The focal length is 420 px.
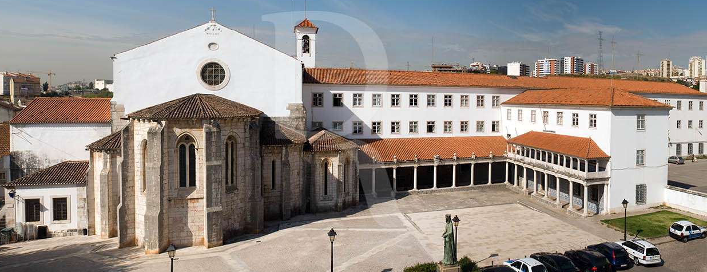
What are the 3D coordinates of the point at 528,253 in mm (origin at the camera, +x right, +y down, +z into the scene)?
(8606, 5766, 20742)

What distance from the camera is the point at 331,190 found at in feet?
91.8

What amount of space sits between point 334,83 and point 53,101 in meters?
19.6

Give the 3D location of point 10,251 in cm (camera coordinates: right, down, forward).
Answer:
(-1789, 602, 2244)

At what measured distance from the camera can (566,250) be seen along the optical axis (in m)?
21.1

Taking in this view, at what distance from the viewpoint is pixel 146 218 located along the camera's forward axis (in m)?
21.0

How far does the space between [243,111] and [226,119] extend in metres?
1.85

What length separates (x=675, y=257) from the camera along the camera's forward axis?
66.4 ft

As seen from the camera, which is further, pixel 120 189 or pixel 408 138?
pixel 408 138

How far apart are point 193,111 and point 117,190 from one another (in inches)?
285

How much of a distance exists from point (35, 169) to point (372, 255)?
73.7ft

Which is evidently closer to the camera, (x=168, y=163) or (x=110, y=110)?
(x=168, y=163)

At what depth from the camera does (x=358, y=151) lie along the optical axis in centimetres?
3259

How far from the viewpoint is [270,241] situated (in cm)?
2256

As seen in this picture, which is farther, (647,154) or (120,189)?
(647,154)

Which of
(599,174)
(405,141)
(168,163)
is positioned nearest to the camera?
(168,163)

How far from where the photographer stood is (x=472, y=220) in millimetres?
26378

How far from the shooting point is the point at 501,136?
1526 inches

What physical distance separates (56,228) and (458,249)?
22.9m

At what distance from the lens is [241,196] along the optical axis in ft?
77.2

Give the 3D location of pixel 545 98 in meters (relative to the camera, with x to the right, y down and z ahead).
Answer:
(15.43, -2.99, 33.57)

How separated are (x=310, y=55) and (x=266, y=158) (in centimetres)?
1313

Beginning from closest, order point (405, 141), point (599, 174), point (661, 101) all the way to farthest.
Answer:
point (599, 174) → point (405, 141) → point (661, 101)
